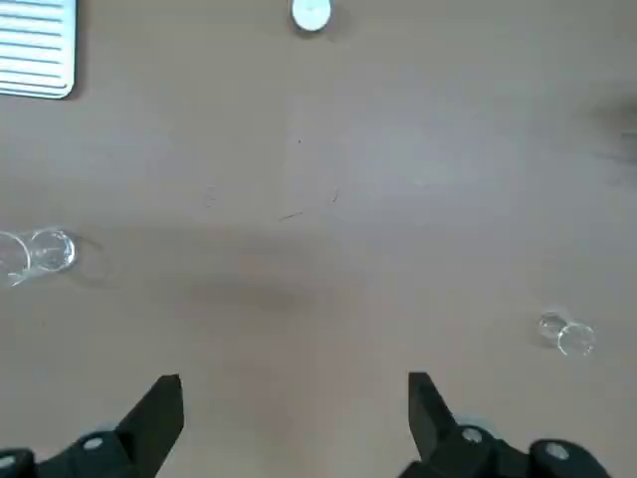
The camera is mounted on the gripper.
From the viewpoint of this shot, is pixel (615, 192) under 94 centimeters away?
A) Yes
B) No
A
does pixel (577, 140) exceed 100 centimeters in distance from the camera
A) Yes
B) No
B
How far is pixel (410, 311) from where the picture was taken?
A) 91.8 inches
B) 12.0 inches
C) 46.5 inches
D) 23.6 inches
D
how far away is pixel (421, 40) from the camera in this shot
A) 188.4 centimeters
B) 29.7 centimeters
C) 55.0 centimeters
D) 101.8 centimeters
C
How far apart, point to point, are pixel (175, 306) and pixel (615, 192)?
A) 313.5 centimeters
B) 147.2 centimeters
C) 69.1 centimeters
C
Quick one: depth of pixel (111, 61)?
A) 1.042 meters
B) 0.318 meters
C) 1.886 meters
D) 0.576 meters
D
